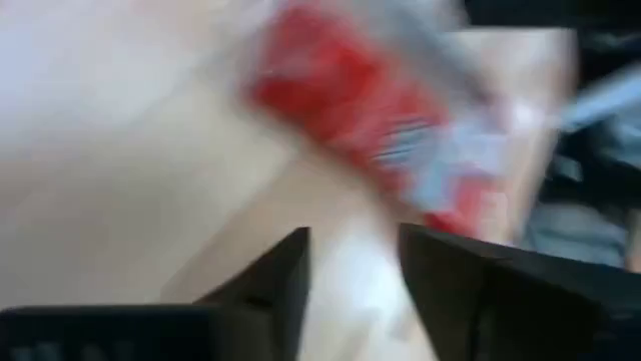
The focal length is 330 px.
measured depth of the spot at pixel <264, 279> (millimetres) = 69
farther from camera (the spot at pixel <259, 157> vs the spot at pixel <459, 243>) = spot at pixel <259, 157>
the spot at pixel <568, 24> farther than the spot at pixel <307, 277> by (millimetres) = 41
